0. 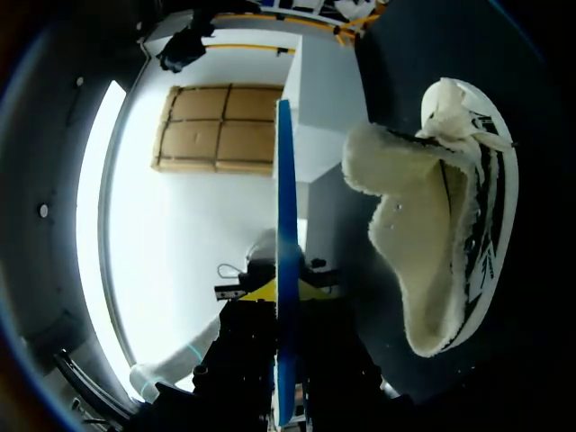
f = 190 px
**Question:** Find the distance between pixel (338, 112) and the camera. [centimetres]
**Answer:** 30 cm.

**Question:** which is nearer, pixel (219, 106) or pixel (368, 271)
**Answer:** Pixel (368, 271).

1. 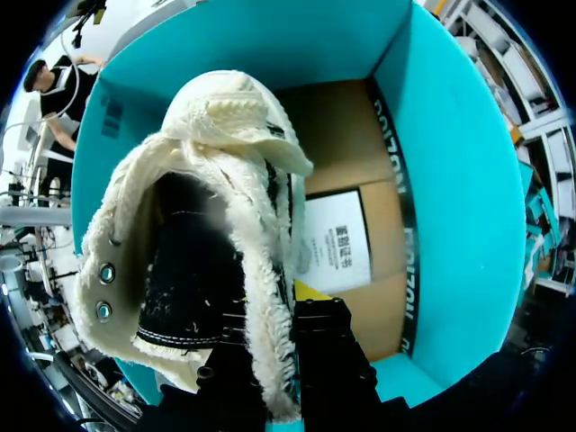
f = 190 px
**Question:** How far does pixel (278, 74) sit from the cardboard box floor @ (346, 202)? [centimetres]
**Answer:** 16 cm.

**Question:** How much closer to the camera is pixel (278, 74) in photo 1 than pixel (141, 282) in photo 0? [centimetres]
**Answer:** 110 cm.

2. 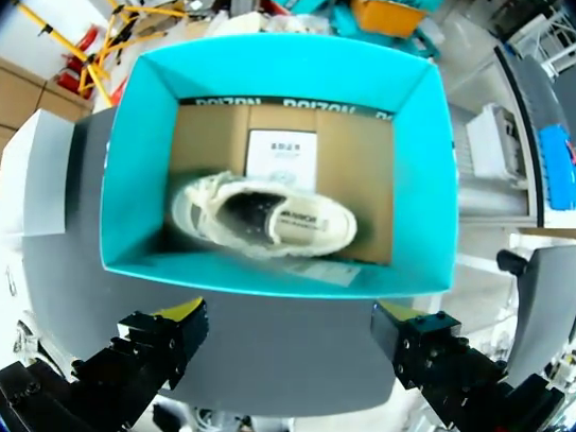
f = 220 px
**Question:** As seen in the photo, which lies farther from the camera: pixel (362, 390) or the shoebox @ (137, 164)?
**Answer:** Pixel (362, 390).

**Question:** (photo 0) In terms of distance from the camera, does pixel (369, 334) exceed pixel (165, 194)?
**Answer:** No.

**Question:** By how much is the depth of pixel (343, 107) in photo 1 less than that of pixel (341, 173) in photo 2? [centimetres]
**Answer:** 14 cm.

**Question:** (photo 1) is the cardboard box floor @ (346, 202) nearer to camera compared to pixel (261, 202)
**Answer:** No.

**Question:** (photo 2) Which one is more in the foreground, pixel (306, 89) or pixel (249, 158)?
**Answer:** Pixel (306, 89).

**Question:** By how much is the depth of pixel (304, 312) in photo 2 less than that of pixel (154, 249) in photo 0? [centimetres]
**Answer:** 97 cm.

